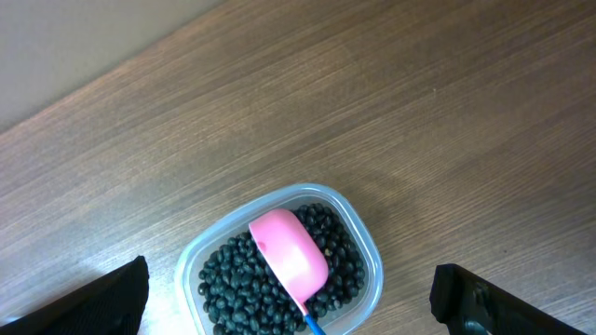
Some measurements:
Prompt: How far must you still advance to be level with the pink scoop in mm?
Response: 98 mm

